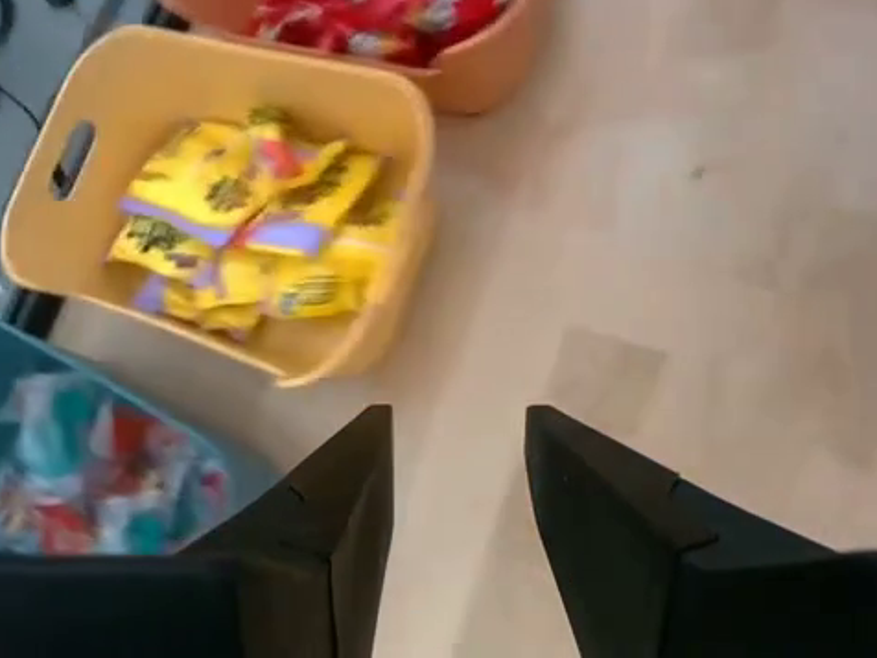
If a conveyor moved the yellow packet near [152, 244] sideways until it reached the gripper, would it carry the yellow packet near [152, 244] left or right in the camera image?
right
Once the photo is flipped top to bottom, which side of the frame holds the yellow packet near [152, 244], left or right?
left
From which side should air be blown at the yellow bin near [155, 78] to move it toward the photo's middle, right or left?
left
